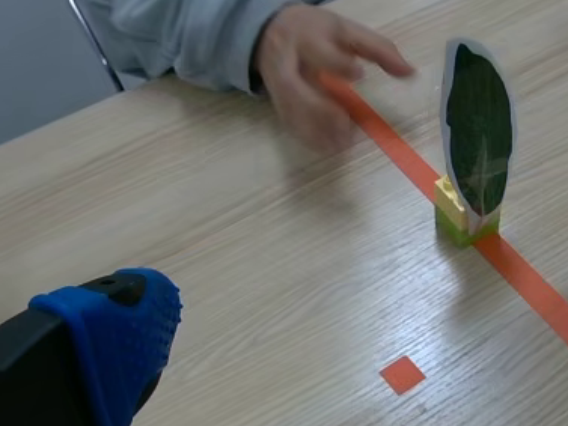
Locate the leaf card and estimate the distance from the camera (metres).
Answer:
(479, 146), 0.334 metres

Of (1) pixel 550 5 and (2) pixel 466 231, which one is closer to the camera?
(2) pixel 466 231

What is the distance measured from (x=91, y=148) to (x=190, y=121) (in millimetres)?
89

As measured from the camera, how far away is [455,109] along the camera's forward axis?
31.5 cm

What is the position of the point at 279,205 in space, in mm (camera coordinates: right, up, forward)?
(-2, 5, 450)

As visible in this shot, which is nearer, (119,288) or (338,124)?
(119,288)

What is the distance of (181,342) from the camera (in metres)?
0.39

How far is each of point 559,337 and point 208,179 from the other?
28.8cm

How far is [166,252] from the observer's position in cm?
44.3

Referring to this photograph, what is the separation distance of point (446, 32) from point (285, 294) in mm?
312

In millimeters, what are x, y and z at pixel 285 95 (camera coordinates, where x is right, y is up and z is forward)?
(2, 86, 451)

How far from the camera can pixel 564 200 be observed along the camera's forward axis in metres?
0.40

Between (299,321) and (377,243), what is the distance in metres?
0.08

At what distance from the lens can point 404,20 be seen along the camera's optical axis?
1.899ft

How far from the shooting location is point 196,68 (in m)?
0.52

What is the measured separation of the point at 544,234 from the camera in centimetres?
38.1

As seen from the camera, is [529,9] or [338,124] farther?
[529,9]

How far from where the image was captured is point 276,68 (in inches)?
18.30
